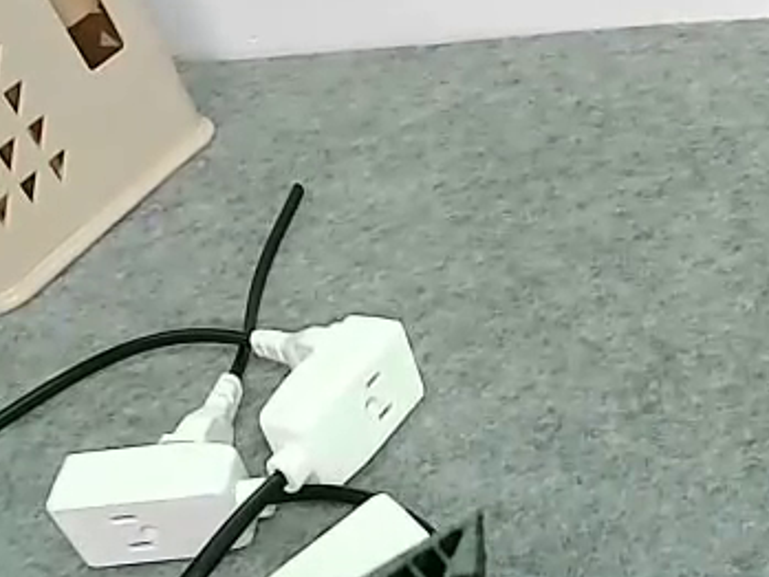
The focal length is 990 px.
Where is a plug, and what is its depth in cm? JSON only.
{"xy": [331, 417], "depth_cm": 26.6}
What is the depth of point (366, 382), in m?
0.28
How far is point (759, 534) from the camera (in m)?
0.24
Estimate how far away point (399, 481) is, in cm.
27.9
